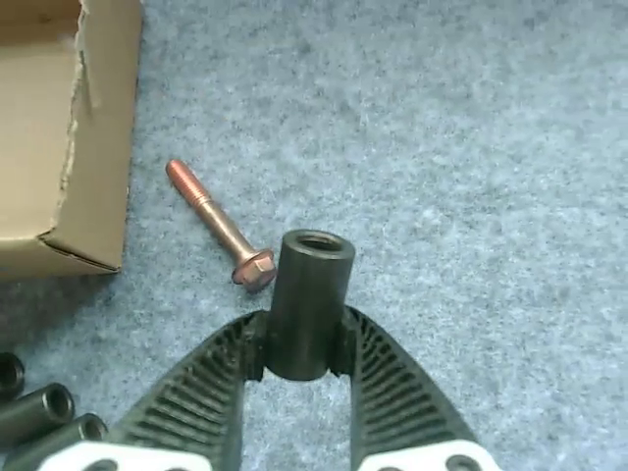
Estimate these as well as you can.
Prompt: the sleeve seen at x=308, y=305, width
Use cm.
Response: About 2 cm.

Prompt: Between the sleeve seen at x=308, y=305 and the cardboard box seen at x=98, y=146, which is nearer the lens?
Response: The sleeve.

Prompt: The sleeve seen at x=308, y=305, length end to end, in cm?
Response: About 4 cm.

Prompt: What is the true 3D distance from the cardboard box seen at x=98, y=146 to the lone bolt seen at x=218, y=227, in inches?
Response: About 2 in.

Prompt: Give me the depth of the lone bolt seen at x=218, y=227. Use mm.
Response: About 196 mm.

